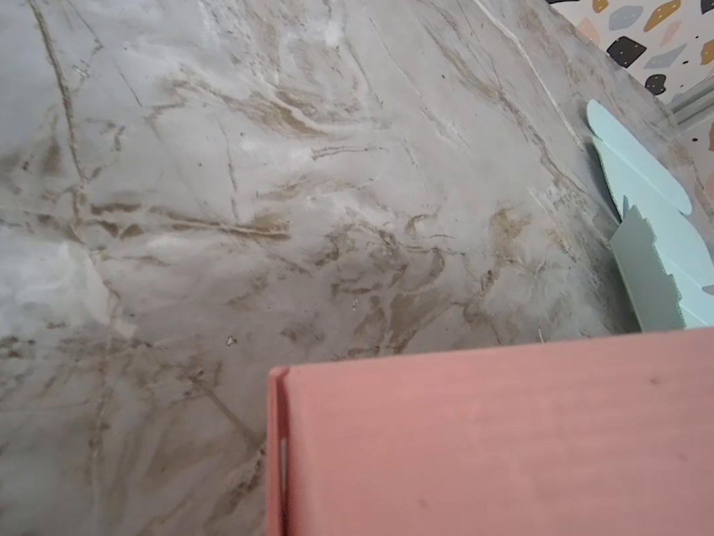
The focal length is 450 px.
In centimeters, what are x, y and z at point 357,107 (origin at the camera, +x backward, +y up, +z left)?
(-25.8, 8.1, 0.2)

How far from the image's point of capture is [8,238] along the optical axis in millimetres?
120

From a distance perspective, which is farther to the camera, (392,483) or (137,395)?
(137,395)

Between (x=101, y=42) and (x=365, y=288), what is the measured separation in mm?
142

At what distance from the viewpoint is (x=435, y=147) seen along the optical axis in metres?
0.29

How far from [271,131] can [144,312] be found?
0.10 metres

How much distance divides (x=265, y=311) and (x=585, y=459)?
121mm

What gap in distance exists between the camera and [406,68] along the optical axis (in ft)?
1.01

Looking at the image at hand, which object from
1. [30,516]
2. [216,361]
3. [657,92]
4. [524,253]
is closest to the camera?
[30,516]

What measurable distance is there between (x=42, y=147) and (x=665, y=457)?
0.17m

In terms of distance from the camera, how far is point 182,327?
5.69 inches

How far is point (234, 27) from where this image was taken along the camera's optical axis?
21.9cm

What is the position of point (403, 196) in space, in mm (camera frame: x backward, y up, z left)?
(-255, 35, -23)

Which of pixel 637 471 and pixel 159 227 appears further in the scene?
pixel 159 227

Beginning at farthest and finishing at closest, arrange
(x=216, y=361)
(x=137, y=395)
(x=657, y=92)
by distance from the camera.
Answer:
(x=657, y=92)
(x=216, y=361)
(x=137, y=395)

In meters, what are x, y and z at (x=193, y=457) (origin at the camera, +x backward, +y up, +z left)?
(-0.131, -0.056, 0.052)

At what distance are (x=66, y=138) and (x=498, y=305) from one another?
227 mm

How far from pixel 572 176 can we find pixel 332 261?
0.29 meters

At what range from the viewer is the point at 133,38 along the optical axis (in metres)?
0.18

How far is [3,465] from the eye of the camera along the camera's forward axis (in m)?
0.10

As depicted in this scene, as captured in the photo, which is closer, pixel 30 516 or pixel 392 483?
pixel 392 483

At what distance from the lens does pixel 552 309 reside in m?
0.31

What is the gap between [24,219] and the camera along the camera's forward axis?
125 mm
